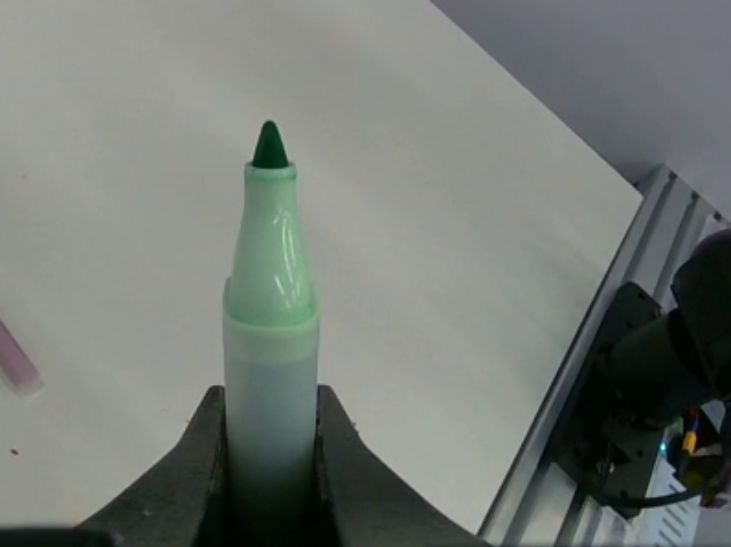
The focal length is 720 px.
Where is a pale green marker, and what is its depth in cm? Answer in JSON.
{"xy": [272, 301], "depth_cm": 9.9}
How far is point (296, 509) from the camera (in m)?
0.112
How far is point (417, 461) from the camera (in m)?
0.406
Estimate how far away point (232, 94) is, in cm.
48.8
